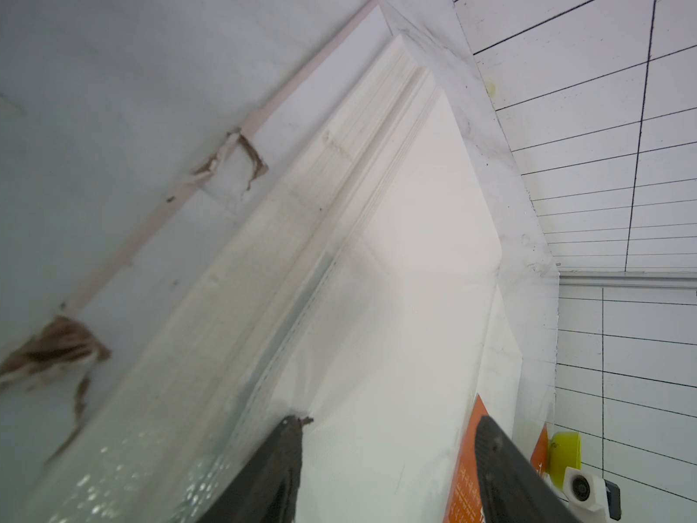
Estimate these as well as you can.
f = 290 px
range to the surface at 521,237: 0.39 meters
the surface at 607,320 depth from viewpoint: 0.65 meters
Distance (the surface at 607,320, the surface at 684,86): 0.58 meters
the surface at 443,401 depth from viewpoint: 0.18 meters
